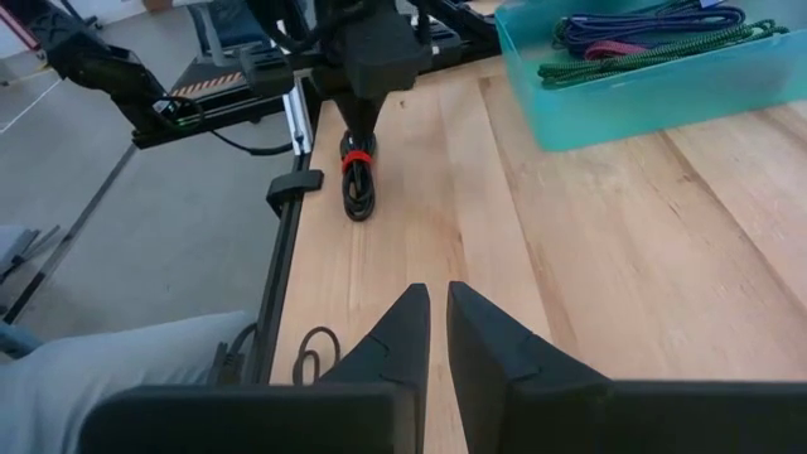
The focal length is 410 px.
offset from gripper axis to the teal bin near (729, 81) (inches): right: 9.5; up: 2.1
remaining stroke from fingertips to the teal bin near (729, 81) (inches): 9.4
